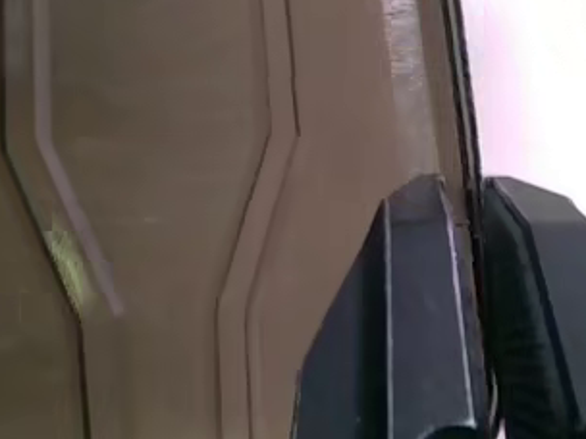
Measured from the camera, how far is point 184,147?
0.12 metres

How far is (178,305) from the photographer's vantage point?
11.2 cm

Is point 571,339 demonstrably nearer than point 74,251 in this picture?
Yes

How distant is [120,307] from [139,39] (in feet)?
0.13

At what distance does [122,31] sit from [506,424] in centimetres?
7.9

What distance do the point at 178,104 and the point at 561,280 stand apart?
67 mm

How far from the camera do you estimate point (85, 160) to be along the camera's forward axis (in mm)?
113

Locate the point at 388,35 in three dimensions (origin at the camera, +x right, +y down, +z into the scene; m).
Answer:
(0.015, -0.028, 0.115)

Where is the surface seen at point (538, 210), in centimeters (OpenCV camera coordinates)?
(2.6, -0.1, 7.8)

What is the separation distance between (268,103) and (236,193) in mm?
15

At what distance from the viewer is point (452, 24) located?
110 mm

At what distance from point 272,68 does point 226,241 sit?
2.7cm

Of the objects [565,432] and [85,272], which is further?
[85,272]

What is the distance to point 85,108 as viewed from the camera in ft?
0.38

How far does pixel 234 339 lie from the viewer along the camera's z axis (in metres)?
0.11

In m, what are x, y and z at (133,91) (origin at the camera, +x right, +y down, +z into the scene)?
(-0.024, -0.019, 0.115)

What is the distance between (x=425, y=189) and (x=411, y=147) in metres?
0.03

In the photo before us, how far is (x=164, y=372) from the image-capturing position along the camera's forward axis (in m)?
0.11

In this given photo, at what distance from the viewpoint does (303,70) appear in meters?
0.12

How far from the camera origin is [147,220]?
113mm
